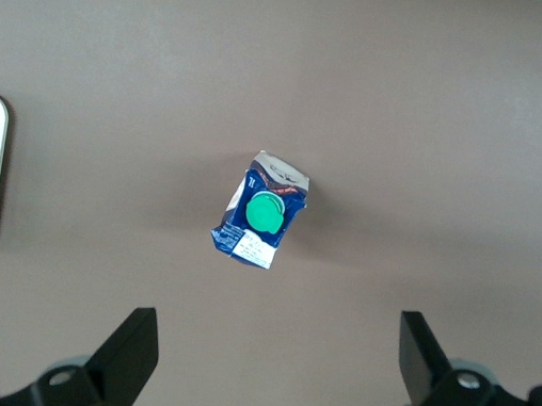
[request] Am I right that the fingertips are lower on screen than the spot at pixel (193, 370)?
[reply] no
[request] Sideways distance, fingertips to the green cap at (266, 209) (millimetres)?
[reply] left by 25 mm
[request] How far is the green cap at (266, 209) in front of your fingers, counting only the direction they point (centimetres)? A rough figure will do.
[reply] 20 cm
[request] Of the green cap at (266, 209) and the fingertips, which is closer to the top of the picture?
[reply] the green cap at (266, 209)
